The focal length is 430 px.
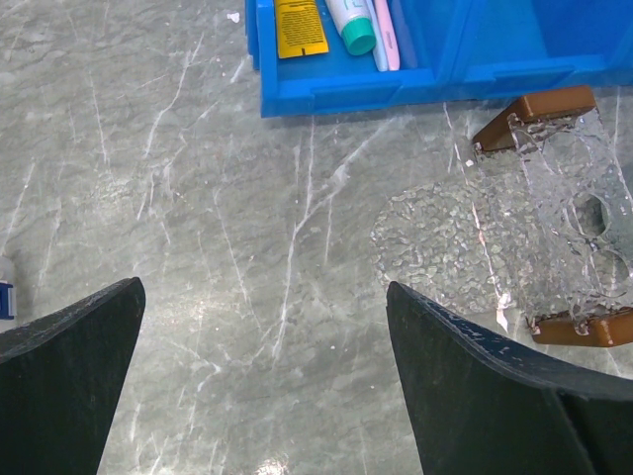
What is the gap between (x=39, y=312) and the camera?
0.32 meters

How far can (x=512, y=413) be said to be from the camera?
72 millimetres

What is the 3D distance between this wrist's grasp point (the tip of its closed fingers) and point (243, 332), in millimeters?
207

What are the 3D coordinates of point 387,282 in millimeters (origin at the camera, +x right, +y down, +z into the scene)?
(59, 38, 368)

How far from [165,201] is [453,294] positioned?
25.8 cm

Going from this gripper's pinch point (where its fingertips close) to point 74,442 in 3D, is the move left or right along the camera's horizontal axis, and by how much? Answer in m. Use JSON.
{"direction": "left", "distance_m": 0.039}

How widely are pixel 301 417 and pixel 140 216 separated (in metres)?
0.21

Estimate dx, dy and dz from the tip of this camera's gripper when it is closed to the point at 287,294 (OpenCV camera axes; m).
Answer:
(-0.006, 0.029, 0.205)

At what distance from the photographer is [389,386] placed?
35.1 centimetres

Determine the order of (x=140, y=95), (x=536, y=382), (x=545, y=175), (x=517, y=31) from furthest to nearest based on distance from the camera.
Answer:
1. (x=517, y=31)
2. (x=140, y=95)
3. (x=545, y=175)
4. (x=536, y=382)

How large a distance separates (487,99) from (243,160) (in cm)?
24.0

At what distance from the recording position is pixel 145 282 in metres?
0.34

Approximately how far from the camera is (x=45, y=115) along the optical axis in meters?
0.35

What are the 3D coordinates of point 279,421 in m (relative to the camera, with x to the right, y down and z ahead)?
(-0.030, 0.144, 0.332)

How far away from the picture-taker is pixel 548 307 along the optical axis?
0.36m

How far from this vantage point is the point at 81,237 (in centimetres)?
33.7

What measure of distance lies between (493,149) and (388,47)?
133mm

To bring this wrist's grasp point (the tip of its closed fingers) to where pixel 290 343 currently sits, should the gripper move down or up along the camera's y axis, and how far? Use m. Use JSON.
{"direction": "down", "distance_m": 0.068}

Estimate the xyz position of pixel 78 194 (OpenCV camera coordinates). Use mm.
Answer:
(-201, -36, 344)

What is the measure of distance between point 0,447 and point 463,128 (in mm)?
415

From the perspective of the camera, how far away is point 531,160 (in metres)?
0.34

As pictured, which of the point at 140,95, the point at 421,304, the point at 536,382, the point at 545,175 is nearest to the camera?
the point at 536,382

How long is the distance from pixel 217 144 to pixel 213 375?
195mm

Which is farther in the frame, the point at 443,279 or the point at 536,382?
the point at 443,279

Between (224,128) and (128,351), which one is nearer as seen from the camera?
(128,351)

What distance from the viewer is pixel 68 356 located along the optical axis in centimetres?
9.4

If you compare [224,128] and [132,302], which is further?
[224,128]
